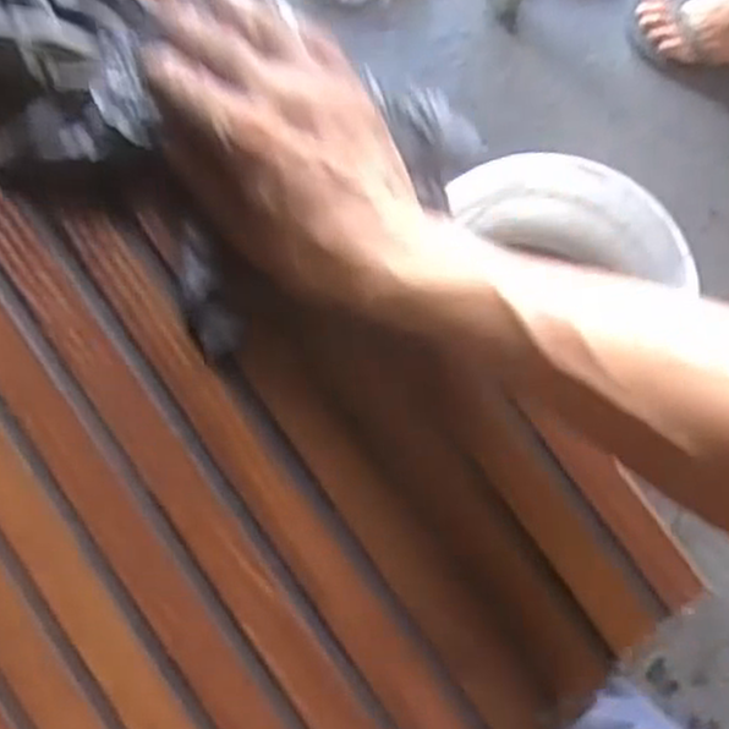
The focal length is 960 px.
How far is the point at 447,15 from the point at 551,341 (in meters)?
1.110

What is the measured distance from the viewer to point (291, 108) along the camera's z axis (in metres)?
0.409

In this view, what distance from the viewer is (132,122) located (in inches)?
17.52

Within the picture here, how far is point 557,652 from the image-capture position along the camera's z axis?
1.357 feet

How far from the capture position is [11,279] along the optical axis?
45.6 cm

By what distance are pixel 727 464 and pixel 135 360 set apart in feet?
0.866

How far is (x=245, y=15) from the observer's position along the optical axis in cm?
44.3

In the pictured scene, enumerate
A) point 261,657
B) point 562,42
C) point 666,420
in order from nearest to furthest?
point 666,420, point 261,657, point 562,42

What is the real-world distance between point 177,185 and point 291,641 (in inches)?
8.33

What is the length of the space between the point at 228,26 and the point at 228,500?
0.693ft

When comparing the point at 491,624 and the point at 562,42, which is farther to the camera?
the point at 562,42

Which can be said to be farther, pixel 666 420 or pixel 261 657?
pixel 261 657

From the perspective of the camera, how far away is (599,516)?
1.401ft

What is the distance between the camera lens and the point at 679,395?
32.4 cm

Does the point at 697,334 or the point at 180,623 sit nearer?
the point at 697,334

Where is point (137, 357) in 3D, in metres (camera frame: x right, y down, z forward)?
(-0.104, -0.003, 0.447)

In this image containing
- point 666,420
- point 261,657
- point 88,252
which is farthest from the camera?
point 88,252

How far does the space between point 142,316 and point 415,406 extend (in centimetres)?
13.3

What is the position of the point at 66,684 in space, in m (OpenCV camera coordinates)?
(-0.128, 0.138, 0.410)

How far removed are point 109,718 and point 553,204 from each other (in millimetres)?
793

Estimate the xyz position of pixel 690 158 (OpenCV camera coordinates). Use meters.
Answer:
(0.453, -0.285, 1.338)

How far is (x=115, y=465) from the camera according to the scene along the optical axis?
1.425 feet

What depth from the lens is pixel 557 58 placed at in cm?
133.0
